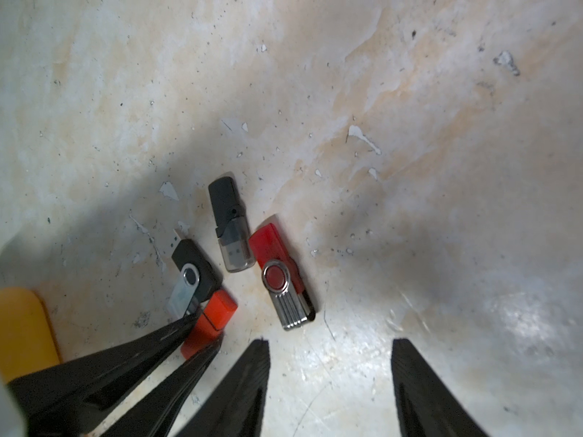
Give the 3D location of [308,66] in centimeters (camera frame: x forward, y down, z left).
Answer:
(13.3, -7.8, -1.0)

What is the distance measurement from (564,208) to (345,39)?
12.0cm

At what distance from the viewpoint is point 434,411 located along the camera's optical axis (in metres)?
0.058

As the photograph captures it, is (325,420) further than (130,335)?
No

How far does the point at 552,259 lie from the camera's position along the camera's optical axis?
0.283 feet

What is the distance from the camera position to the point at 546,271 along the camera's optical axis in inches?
3.44

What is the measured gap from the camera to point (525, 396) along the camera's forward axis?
0.092 metres

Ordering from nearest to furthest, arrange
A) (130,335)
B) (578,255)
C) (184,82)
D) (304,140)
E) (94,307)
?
1. (578,255)
2. (304,140)
3. (184,82)
4. (130,335)
5. (94,307)

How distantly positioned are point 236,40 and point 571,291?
0.673 ft

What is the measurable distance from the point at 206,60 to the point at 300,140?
88mm

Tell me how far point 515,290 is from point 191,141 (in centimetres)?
19.7

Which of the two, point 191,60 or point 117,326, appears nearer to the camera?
point 191,60

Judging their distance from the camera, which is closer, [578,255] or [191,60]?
[578,255]

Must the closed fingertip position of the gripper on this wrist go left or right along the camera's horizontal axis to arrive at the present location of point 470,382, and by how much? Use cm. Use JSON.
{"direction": "right", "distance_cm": 6.4}

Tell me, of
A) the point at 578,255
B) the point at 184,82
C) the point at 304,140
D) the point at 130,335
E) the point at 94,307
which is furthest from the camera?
the point at 94,307

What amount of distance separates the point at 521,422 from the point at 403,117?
0.133 m

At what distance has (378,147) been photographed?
0.117 meters

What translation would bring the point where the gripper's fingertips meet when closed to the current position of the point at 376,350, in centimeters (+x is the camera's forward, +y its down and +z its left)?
(2.7, 1.3, -2.8)

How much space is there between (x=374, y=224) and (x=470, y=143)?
53 millimetres

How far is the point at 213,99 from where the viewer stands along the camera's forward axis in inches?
6.51

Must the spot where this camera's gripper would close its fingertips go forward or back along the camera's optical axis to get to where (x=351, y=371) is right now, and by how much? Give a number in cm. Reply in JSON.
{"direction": "forward", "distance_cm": 3.4}

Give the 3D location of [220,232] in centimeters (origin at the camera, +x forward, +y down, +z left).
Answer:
(15.6, 0.8, 4.2)

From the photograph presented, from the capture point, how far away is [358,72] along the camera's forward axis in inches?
4.72

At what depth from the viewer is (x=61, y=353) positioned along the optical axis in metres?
0.269

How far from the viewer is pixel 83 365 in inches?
5.23

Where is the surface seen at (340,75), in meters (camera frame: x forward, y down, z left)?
(0.124, -0.069, -0.026)

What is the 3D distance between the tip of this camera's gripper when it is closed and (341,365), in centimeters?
4.5
